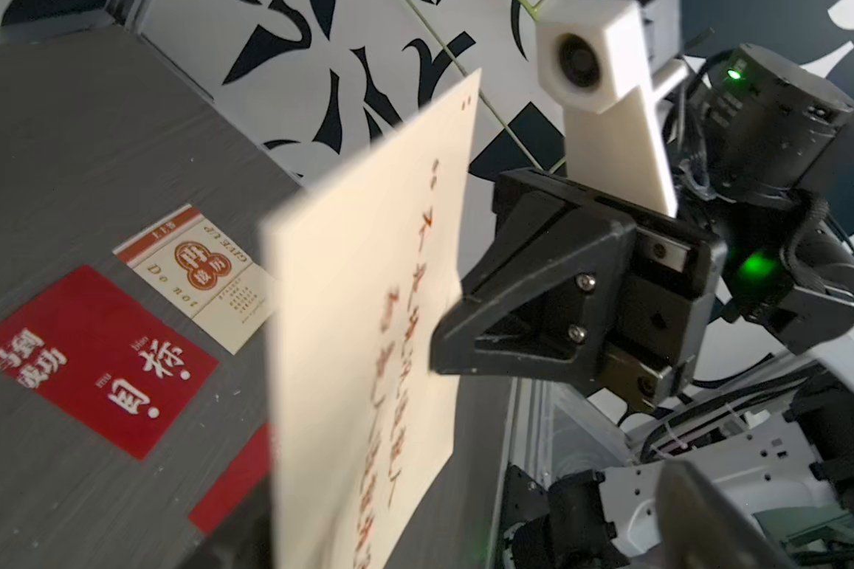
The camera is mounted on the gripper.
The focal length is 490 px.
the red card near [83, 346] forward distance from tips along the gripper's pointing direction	9.8 in.
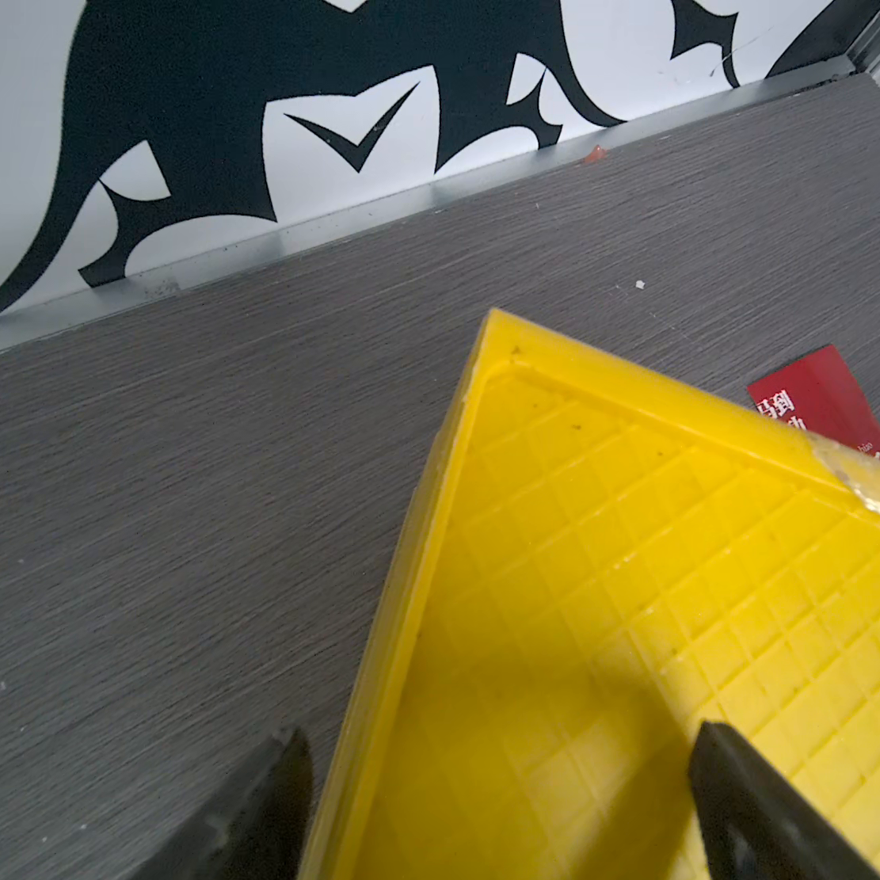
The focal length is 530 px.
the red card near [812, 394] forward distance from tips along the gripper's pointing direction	13.0 in.
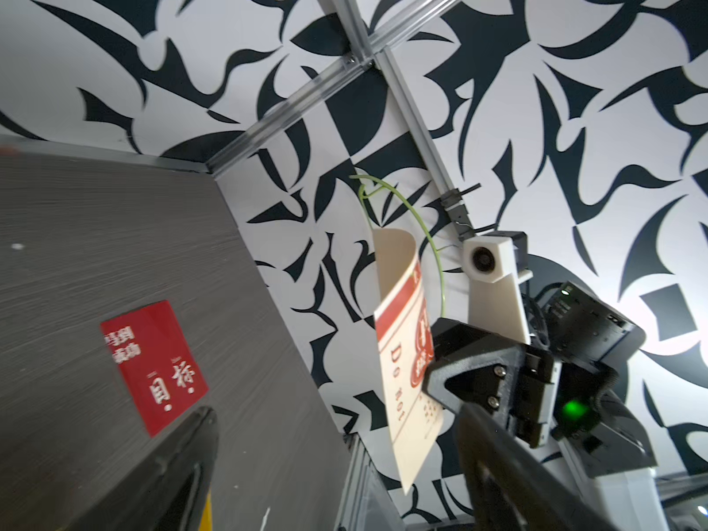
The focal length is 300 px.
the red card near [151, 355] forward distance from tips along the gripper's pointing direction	9.2 in.
